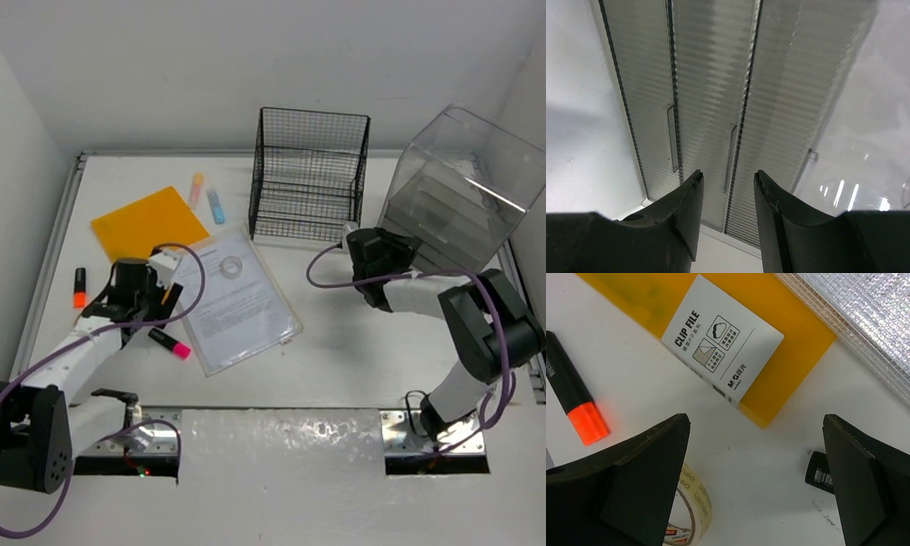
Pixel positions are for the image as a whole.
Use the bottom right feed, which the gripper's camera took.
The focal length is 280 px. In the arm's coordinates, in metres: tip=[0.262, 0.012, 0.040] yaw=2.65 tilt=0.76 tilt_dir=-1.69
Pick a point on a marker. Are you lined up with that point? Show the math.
Marker: pixel (572, 393)
Spot straight below the gripper: (776, 403)
Gap right in the image ≈ -0.175 m
Gap up in the image ≈ -0.002 m
Image right, in the arm's axes = (cos(yaw), sin(yaw)) = (cos(2.65), sin(2.65)) = (-0.882, 0.472)
Image up, in the arm's axes = (-sin(yaw), cos(yaw)) = (-0.472, -0.882)
Move = gap right × image right + gap up × image up = -0.175 × (-0.882, 0.472) + (-0.002) × (-0.472, -0.882) = (0.155, -0.081) m
New position = tip + move = (0.262, 0.012) + (0.155, -0.081) = (0.417, -0.069) m
Length of the move = √(0.155² + (-0.081)²) = 0.175 m
Lined up (within 0.02 m)? 0.175 ≥ 0.02, so no
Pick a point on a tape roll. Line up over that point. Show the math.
Tape roll: pixel (689, 514)
Spot straight below the gripper: (776, 403)
Gap right in the image ≈ -0.077 m
Gap up in the image ≈ -0.102 m
Image right, in the arm's axes = (cos(yaw), sin(yaw)) = (cos(2.65), sin(2.65)) = (-0.882, 0.472)
Image up, in the arm's axes = (-sin(yaw), cos(yaw)) = (-0.472, -0.882)
Move = gap right × image right + gap up × image up = -0.077 × (-0.882, 0.472) + (-0.102) × (-0.472, -0.882) = (0.116, 0.054) m
New position = tip + move = (0.262, 0.012) + (0.116, 0.054) = (0.378, 0.066) m
Length of the move = √(0.116² + 0.054²) = 0.128 m
Lined up before moving (within 0.02 m)? 0.128 ≥ 0.02, so no
